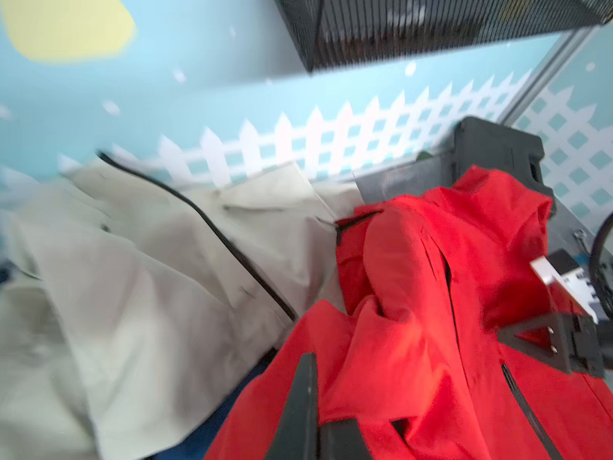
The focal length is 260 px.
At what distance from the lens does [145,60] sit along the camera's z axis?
0.957 feet

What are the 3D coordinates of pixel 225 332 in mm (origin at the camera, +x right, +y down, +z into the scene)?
(-101, 121, 333)

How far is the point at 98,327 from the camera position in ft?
0.695

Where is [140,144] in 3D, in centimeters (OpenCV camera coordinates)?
(-23.0, -11.2, 36.4)

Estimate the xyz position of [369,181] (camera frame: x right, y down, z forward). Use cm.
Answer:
(14.4, -10.3, 56.9)

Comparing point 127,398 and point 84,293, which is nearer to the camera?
point 84,293

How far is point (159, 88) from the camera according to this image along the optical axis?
31.8 centimetres

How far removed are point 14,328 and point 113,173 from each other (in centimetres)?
18.4

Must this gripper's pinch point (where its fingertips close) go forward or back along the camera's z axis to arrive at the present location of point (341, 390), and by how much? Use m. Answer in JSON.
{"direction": "back", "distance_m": 0.020}

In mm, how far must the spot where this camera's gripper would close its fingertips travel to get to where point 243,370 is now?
270

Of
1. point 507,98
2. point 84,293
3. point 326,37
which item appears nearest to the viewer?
point 326,37

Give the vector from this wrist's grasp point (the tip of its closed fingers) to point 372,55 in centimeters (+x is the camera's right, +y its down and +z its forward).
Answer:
(4.6, -17.3, 9.4)

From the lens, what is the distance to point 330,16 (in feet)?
0.518

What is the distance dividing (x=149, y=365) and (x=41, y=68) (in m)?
0.293

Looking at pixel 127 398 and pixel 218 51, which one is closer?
pixel 127 398

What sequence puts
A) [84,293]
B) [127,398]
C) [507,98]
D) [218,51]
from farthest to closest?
1. [507,98]
2. [218,51]
3. [127,398]
4. [84,293]

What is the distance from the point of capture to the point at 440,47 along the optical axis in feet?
0.686

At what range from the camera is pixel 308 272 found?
0.388 m

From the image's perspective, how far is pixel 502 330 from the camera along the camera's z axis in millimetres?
368

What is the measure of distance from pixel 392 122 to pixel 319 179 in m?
0.194

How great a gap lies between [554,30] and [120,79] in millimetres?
472

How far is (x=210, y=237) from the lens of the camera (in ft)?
1.196

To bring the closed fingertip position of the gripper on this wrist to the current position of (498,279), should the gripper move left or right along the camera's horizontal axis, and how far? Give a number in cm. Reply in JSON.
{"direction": "right", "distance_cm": 27.6}

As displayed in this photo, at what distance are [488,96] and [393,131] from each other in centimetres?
26.0

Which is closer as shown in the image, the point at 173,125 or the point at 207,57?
the point at 207,57

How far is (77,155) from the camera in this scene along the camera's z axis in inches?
13.54

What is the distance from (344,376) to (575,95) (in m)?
0.815
